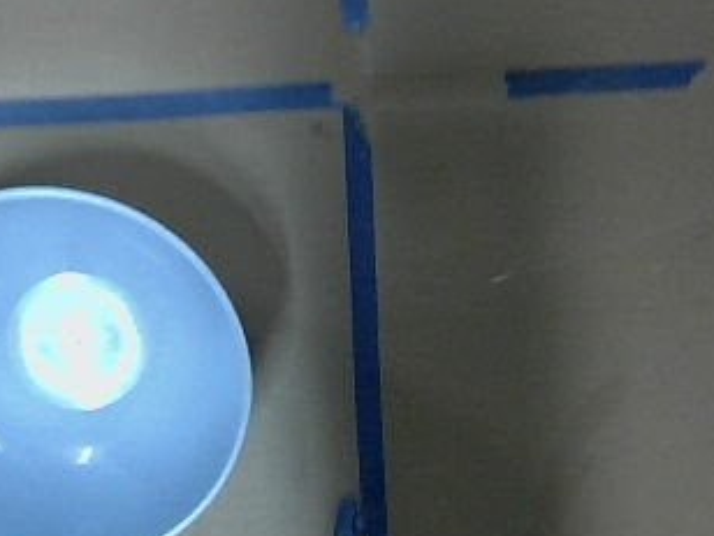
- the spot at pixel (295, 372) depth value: 16.5 in
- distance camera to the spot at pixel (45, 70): 15.2 in
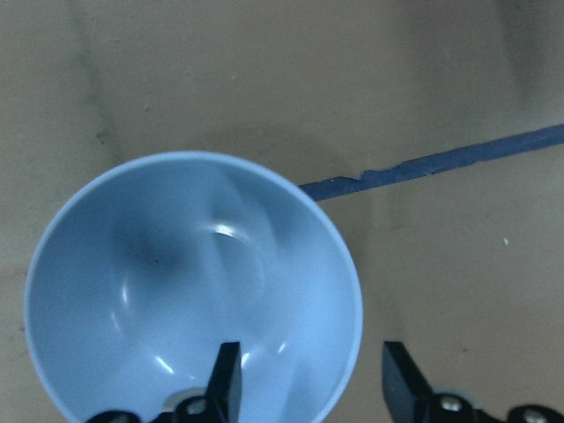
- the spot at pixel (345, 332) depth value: 6.9 in
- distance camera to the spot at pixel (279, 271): 8.3 in
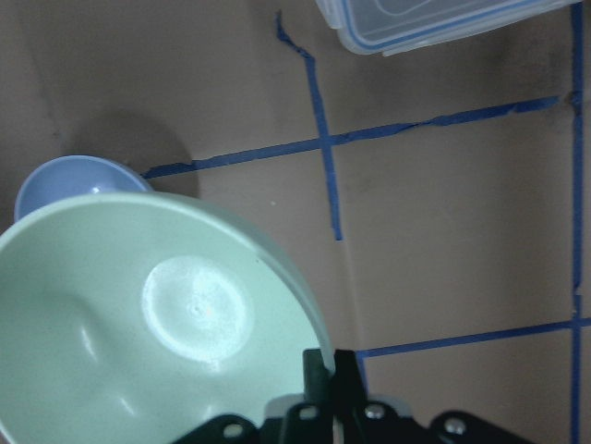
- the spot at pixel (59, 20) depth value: 15.1 in
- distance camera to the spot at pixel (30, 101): 15.9 in
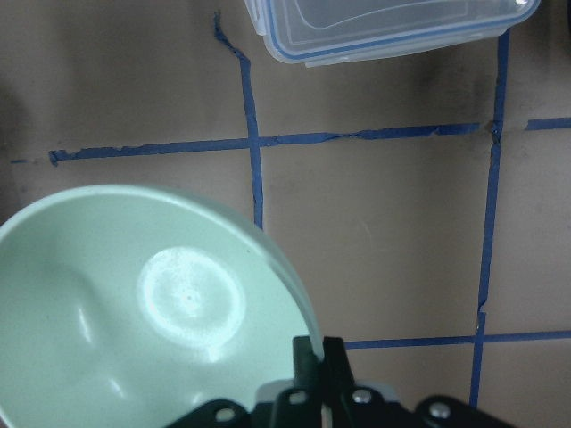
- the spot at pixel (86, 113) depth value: 15.8 in
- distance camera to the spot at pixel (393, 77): 15.2 in
